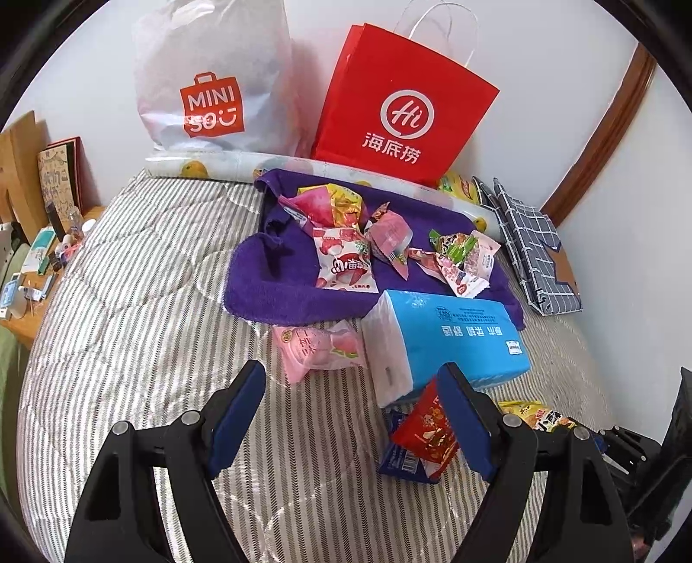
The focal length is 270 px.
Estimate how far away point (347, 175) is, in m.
0.358
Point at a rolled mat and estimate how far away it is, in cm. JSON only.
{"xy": [208, 167], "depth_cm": 29.6}
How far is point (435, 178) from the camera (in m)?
0.430
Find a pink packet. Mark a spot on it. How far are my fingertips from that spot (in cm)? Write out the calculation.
Where the fingertips would meet: pixel (351, 364), depth ≈ 13.1 cm
Pink packet: pixel (314, 347), depth ≈ 19.8 cm
Ahead = object depth - fingertip depth = 19.8 - 13.1 = 6.7 cm
Right of the fingertips ≈ -2.8 cm
Down from the fingertips ≈ 0.5 cm
Total distance = √(ahead² + right² + down²) = √(6.7² + (-2.8)² + 0.5²) = 7.3 cm
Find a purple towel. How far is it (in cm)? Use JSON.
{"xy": [268, 286], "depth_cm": 20.4}
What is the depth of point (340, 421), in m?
0.192
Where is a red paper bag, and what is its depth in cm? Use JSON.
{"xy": [402, 108], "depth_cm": 32.5}
